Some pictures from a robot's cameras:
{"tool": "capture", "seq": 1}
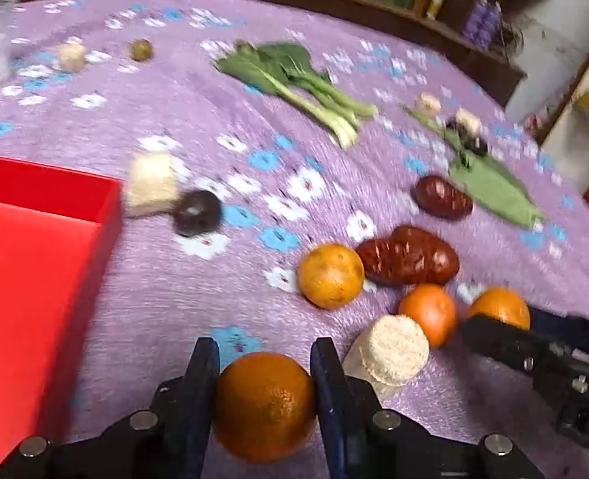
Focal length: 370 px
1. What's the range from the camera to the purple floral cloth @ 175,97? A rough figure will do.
The depth is 29 cm.
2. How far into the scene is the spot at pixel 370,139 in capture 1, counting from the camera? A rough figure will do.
32 cm.
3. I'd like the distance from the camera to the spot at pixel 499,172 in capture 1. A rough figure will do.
Maybe 37 cm.
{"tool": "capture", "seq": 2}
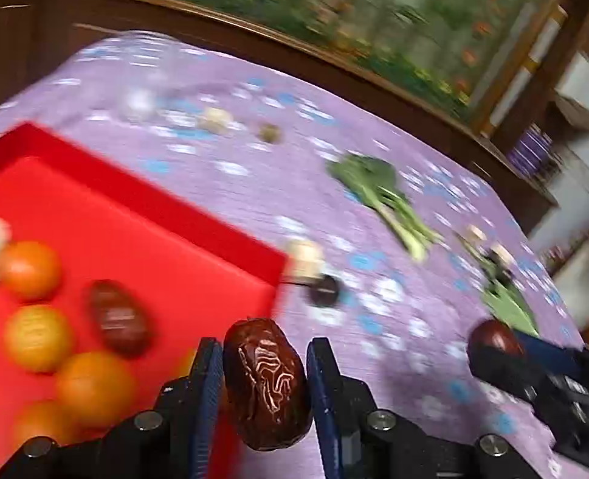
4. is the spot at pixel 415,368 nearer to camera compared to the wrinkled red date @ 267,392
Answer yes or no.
no
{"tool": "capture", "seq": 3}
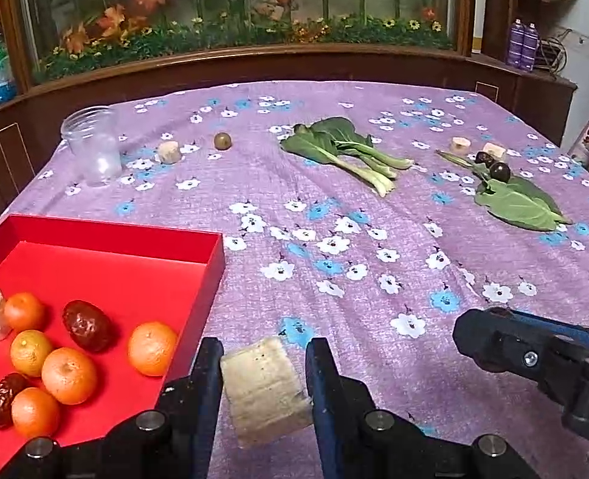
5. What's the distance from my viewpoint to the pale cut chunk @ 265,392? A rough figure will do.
The camera is 10 cm from the pale cut chunk @ 265,392.
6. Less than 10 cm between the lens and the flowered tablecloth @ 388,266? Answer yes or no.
no
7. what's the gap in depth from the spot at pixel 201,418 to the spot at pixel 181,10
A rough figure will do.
106 cm, approximately.
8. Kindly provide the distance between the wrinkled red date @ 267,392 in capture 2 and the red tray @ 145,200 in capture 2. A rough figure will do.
Around 19 cm, point to point.
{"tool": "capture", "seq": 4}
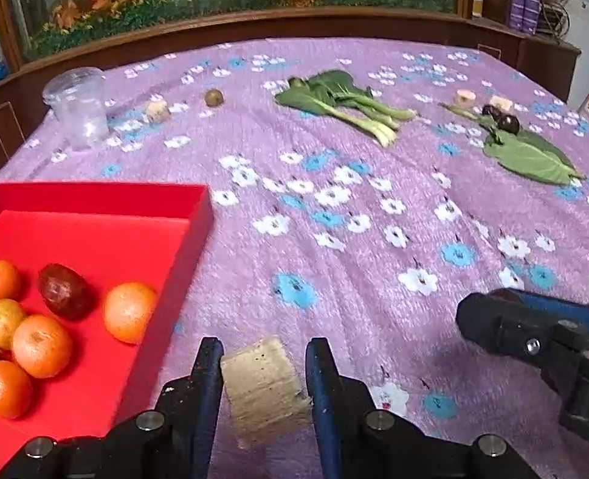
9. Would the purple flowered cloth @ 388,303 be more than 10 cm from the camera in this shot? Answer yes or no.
yes
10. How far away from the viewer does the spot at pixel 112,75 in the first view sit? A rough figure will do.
I'd say 30 cm.
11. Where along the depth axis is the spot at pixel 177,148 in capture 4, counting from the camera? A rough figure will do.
That's 37 cm.
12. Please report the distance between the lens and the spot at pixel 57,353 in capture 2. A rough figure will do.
Close to 14 cm.
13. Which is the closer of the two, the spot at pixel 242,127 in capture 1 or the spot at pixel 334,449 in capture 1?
That's the spot at pixel 334,449 in capture 1.
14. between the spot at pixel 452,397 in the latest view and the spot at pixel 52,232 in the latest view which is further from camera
The spot at pixel 52,232 in the latest view, I'd say.
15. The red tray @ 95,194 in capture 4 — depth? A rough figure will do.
Roughly 27 cm from the viewpoint.
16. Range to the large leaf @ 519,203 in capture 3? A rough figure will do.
Looks like 37 cm.
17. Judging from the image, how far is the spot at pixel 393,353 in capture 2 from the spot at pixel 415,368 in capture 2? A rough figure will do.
roughly 2 cm
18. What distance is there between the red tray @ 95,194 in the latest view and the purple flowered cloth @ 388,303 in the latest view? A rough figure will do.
It's about 23 cm.
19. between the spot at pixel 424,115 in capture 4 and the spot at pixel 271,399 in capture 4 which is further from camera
The spot at pixel 424,115 in capture 4, I'd say.
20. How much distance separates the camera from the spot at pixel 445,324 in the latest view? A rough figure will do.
Looks like 20 cm.
